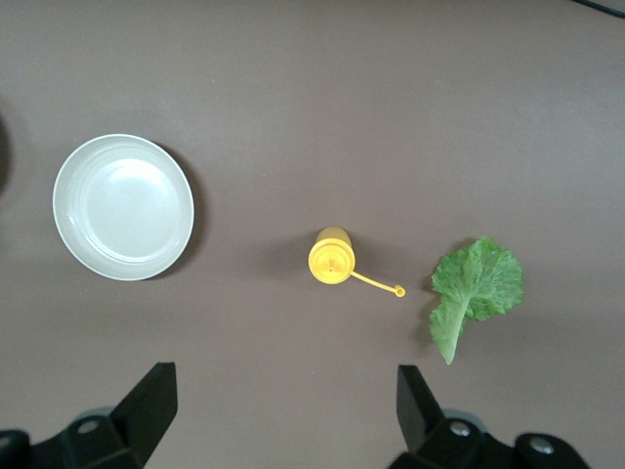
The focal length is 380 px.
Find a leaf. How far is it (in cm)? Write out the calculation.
Position in the image: (479, 289)
Edges: (430, 325), (512, 253)
Span in the image = sqrt((512 - 430)**2 + (325 - 253)**2) = 109 px
Real span ~ 14.5 cm
Distance = focal length * real span / span in the image = 380 * 14.5 / 109 = 50.6 cm
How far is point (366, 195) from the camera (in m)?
0.511
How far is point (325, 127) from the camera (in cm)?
50.2
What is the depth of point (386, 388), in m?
0.547
